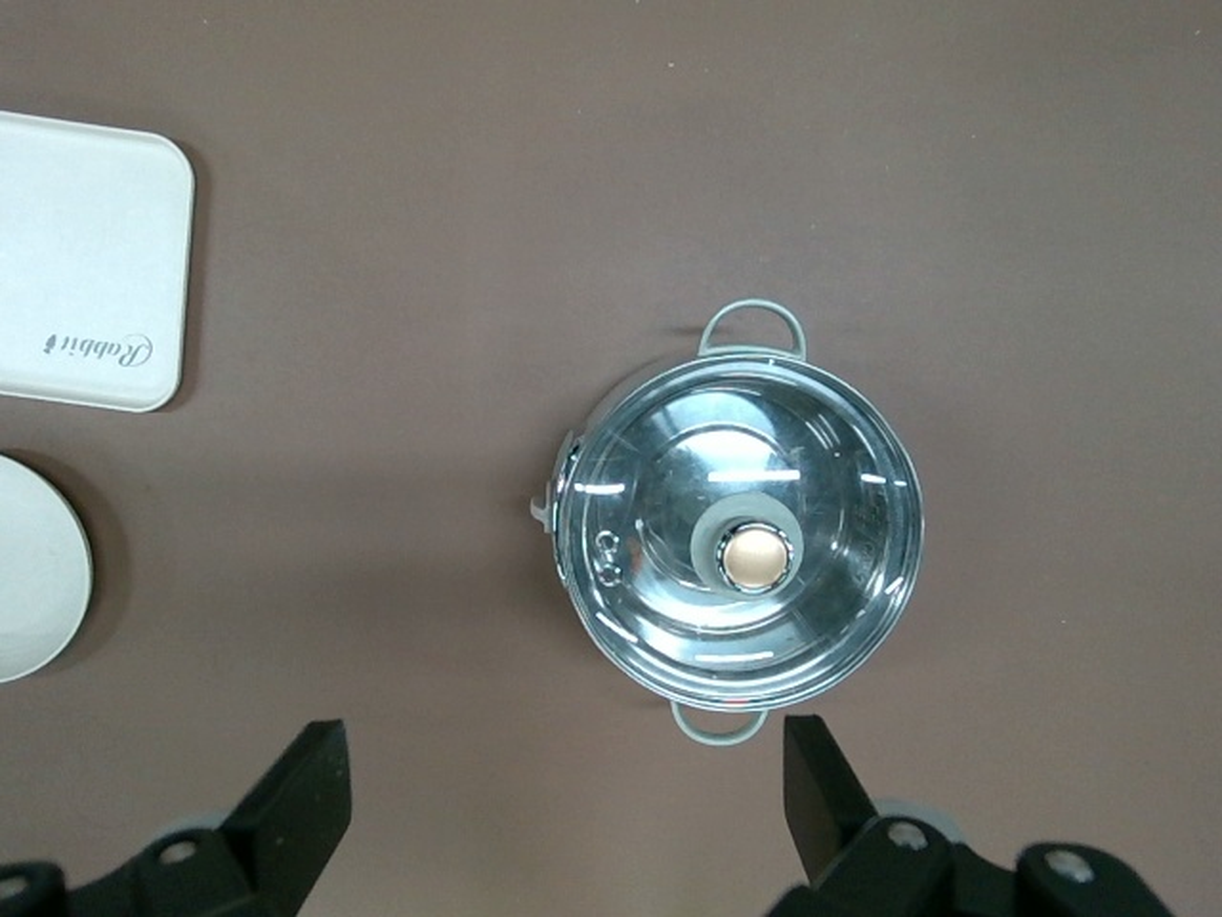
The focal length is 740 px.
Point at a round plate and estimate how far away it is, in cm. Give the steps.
Pixel: (29, 562)
Edge pixels: (46, 480), (46, 663)
Size in pixels = 663 - 480 = 183 px
True size ≈ 15.4 cm
Depth = focal length * true size / size in pixels = 740 * 15.4 / 183 = 62.3 cm
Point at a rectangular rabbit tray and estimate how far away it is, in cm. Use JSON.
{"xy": [86, 258], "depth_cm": 58.5}
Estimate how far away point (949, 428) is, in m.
0.60
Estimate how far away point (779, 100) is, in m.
0.58
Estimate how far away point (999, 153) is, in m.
0.58
